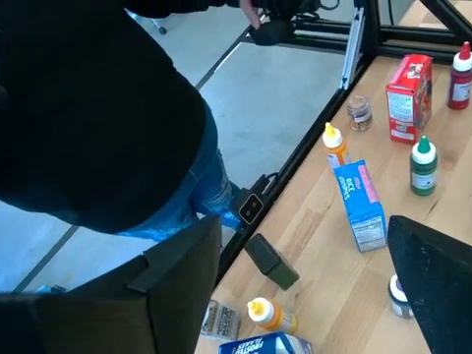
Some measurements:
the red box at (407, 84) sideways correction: Right by 17 cm.
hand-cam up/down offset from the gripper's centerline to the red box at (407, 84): Up by 2 cm.
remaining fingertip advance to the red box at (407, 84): 36 cm.
